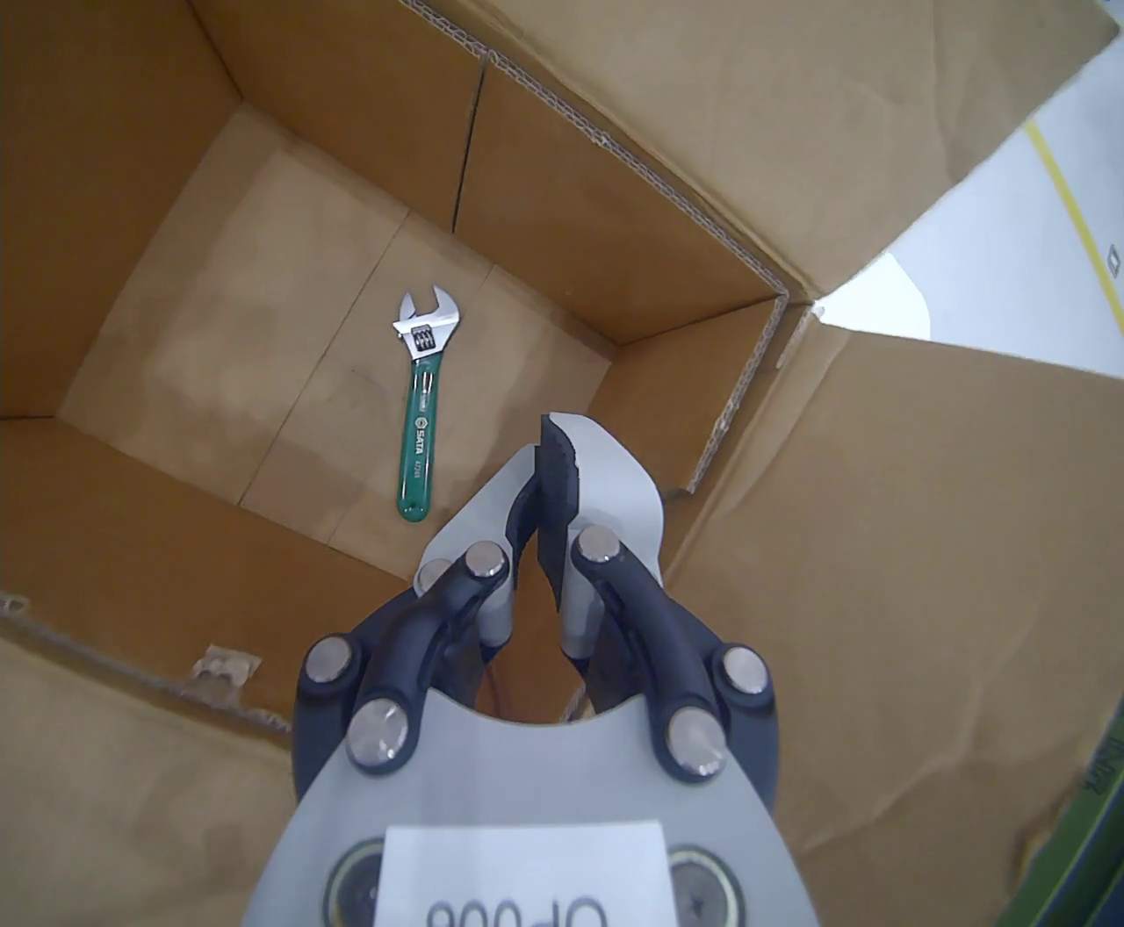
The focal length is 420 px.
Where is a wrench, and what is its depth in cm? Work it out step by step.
Pixel: (423, 333)
Endpoints: (397, 502), (427, 314)
Apparent size = √((427 − 397)² + (502 − 314)²) = 190 px
True size ≈ 12.6 cm
Distance from the camera = focal length × true size ÷ apparent size = 420 × 12.6 ÷ 190 = 27.9 cm
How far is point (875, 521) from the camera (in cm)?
13.0
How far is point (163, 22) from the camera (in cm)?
16.3
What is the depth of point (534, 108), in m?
0.150
